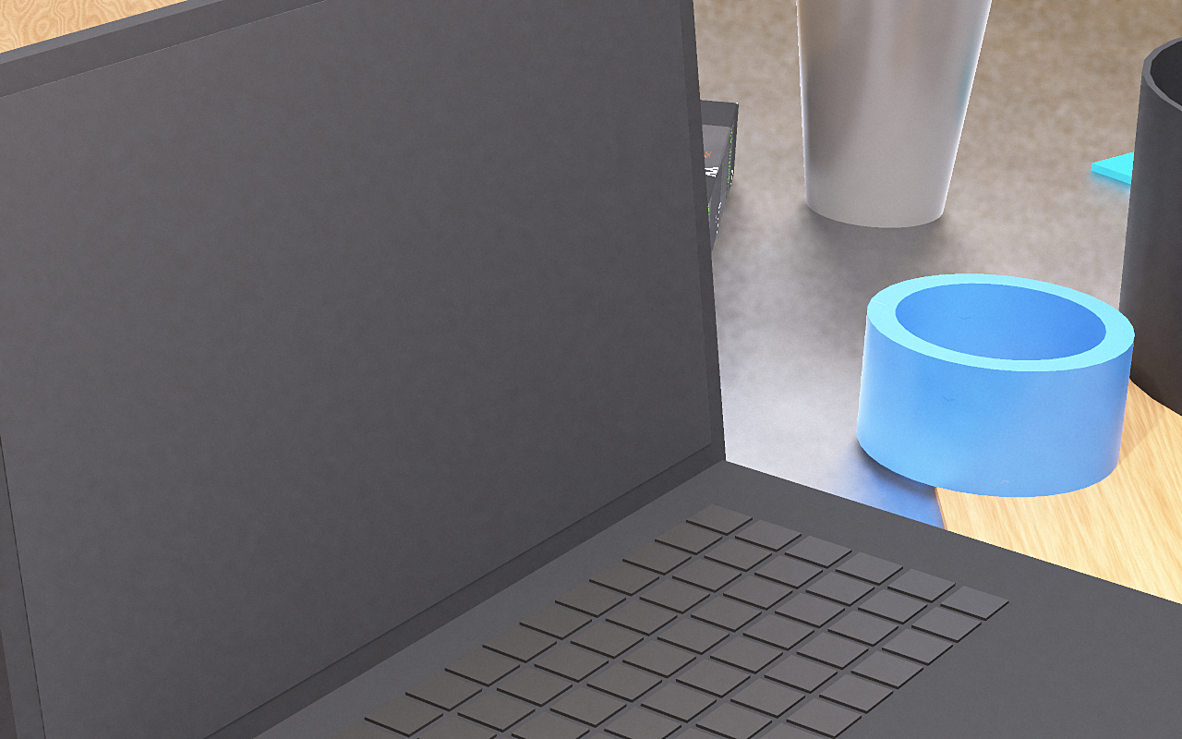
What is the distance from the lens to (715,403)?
3.272ft

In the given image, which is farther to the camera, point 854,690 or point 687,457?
point 687,457

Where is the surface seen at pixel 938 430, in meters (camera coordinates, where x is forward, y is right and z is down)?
(1.014, 0.122, 0.022)

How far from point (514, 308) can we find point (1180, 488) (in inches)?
10.98

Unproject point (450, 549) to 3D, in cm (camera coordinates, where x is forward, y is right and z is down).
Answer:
(87.8, -4.3, 5.5)

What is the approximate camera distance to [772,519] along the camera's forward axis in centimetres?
96.2

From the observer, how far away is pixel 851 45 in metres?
1.25

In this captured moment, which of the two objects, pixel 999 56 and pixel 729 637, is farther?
pixel 999 56

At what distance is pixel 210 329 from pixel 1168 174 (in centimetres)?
44.2

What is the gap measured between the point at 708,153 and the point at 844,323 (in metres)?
0.12

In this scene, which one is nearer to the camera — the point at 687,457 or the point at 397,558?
the point at 397,558

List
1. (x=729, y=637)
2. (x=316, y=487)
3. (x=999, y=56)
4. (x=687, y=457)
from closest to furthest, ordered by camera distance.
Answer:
1. (x=316, y=487)
2. (x=729, y=637)
3. (x=687, y=457)
4. (x=999, y=56)

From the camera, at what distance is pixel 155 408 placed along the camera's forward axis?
0.76m

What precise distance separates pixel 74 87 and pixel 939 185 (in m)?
0.63

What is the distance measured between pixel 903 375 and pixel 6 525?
0.39 metres

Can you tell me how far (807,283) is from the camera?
121.5cm

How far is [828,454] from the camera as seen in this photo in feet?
3.45

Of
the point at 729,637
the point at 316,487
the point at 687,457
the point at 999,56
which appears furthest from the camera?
the point at 999,56

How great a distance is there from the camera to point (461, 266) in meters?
0.87

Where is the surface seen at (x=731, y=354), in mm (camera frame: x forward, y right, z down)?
(1137, 55, -6)

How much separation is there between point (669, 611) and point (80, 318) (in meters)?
0.24

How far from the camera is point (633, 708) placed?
838mm

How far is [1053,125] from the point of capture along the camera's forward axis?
4.729ft
